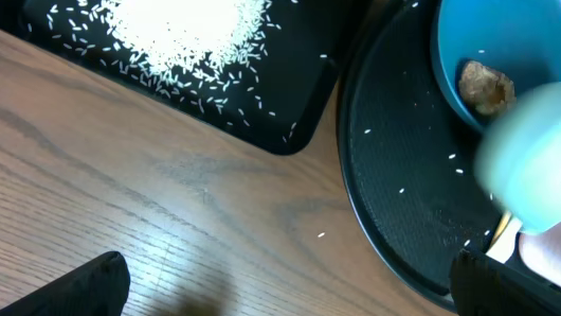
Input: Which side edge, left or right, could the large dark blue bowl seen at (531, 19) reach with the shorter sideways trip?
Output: Right.
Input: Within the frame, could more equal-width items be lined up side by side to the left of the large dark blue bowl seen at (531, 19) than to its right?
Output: Yes.
